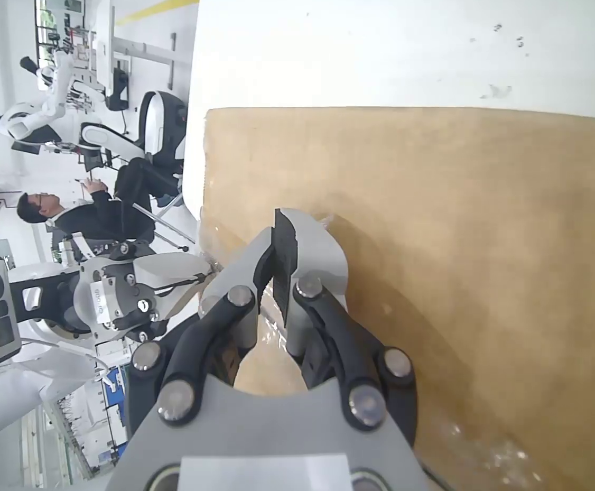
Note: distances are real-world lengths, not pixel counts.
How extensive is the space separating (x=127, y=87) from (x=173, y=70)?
1.798m

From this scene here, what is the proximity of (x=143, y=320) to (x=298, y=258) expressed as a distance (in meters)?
0.161

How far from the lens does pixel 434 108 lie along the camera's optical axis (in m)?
0.068

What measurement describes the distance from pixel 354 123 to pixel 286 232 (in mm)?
51

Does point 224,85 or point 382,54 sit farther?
point 224,85

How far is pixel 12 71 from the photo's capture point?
3.573 m

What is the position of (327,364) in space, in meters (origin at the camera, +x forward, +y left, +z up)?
(0.074, -0.008, -0.034)

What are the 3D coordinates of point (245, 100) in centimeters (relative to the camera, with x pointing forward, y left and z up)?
(41.5, 9.1, 25.0)

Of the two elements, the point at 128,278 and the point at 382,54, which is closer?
the point at 128,278

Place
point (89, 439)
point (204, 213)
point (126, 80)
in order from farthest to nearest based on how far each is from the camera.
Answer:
point (89, 439) > point (126, 80) > point (204, 213)

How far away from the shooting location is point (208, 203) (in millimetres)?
197

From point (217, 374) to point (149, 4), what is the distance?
12.459 feet

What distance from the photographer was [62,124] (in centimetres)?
150.2

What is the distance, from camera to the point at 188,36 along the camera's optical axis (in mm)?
1762

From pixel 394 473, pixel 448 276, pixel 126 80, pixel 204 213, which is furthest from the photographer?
pixel 126 80

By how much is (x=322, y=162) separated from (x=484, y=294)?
0.238ft

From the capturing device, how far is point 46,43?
374.7cm

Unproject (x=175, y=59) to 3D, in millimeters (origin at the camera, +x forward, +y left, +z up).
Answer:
(1879, 1011, 1534)

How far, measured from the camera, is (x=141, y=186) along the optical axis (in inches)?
69.56

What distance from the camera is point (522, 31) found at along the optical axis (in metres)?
0.157

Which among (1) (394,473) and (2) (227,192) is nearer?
(1) (394,473)

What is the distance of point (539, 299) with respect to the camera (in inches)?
2.41

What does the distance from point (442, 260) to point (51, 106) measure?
2.356 m
